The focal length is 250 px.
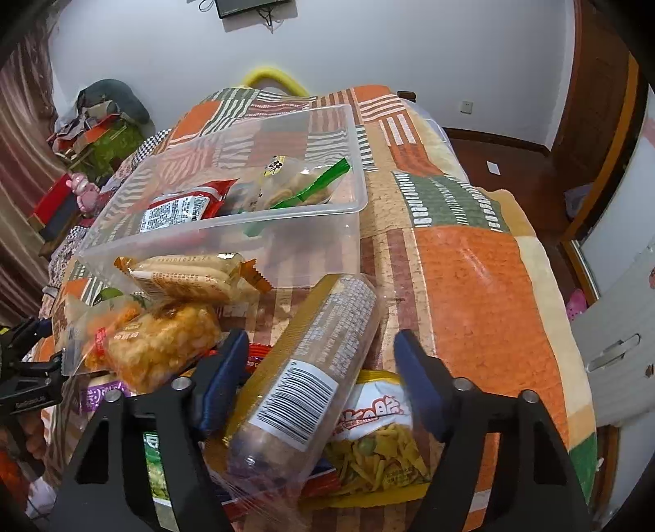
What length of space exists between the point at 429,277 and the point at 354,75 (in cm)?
149.5

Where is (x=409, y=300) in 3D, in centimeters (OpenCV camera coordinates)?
(5.6, 1.8, 15.3)

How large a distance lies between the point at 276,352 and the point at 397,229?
12.9 cm

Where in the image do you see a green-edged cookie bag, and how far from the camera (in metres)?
[295, 184], 0.171 metres

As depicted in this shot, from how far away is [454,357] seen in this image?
0.13 meters

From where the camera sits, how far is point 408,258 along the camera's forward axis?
0.552 ft

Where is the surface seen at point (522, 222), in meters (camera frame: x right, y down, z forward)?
(0.200, -0.049, 0.189)

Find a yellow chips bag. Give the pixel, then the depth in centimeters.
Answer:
[377, 442], 9.5 centimeters

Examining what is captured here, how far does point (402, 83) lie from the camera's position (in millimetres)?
1138

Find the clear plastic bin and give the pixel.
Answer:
(229, 229)

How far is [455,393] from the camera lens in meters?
0.07

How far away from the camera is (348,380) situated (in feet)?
0.33

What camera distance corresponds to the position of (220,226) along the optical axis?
0.423 feet

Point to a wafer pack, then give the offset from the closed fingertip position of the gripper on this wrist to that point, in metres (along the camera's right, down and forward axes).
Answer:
(188,274), offset (-0.078, -0.035, 0.005)

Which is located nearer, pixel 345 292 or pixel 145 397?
pixel 145 397

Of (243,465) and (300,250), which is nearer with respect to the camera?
(243,465)

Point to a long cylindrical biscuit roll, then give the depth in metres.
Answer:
[303,368], 0.092 metres

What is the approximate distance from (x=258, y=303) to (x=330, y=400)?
0.10 m

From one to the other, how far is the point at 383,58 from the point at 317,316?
5.128ft

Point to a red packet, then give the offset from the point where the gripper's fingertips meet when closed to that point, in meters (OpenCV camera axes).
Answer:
[184,205], offset (-0.132, -0.101, 0.085)

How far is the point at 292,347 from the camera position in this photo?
0.10m

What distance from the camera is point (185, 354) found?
5.02 inches

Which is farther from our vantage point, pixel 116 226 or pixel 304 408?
pixel 116 226
